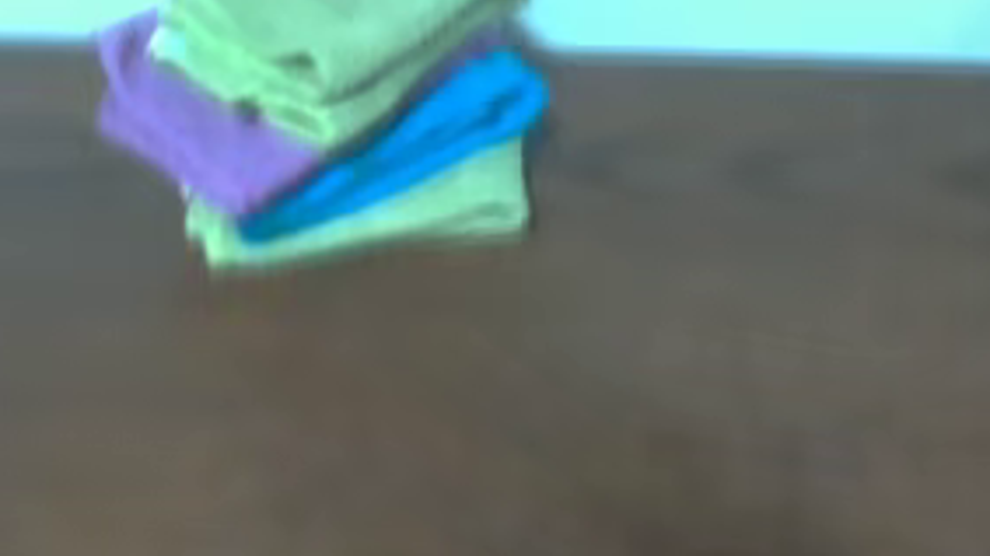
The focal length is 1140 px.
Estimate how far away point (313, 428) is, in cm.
45.0
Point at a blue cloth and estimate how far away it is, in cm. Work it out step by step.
Position in the image: (481, 106)
Opposite edges: (238, 226), (535, 77)
Size in pixels = √((535 - 238)² + (226 - 77)²) = 332 px
True size ≈ 15.1 cm
Depth = focal length · true size / size in pixels = 1140 · 15.1 / 332 = 51.8 cm
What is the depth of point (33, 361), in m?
0.47
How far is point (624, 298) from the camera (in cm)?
50.6
